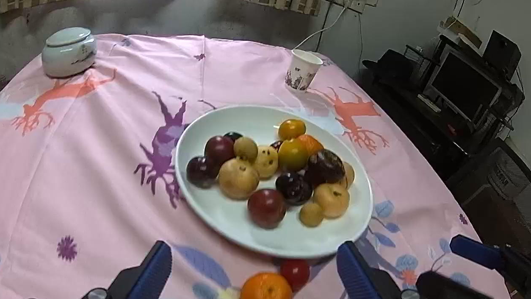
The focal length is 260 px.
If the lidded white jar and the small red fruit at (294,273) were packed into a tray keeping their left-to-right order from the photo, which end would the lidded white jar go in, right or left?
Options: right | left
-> left
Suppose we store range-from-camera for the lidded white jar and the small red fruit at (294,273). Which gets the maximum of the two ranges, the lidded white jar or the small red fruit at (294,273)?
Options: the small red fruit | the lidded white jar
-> the lidded white jar
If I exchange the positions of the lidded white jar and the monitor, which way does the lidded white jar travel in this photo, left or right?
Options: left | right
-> right
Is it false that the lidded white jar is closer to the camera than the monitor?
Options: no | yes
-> no
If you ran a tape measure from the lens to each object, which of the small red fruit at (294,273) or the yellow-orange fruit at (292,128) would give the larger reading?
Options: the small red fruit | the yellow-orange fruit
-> the yellow-orange fruit
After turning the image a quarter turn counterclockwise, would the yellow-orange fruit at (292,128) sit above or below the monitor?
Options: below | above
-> below
